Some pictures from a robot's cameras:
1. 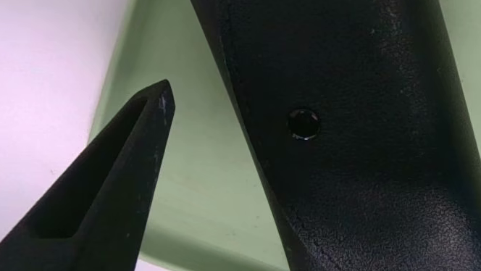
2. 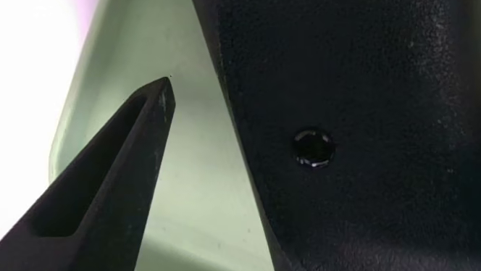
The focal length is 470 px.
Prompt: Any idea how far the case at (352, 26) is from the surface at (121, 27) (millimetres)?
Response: 77 mm

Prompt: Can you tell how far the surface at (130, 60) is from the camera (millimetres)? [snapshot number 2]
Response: 150 mm

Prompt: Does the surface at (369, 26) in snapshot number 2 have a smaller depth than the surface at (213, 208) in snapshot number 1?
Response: Yes

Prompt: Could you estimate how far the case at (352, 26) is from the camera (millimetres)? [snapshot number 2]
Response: 96 mm

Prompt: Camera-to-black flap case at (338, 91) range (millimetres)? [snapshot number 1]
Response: 127 mm

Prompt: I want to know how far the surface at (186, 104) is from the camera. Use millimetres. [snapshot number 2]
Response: 152 mm

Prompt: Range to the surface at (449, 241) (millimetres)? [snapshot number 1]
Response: 133 mm

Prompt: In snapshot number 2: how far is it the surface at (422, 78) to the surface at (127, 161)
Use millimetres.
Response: 63 mm

